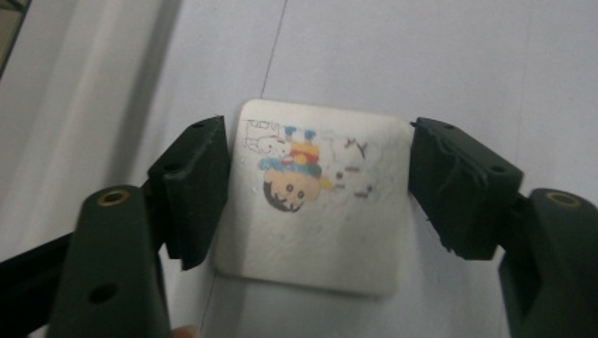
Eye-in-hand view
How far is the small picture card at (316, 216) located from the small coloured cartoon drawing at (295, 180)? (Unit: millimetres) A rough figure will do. 11
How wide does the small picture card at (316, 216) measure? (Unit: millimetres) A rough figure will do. 52
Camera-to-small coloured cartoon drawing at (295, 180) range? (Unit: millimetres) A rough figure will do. 87
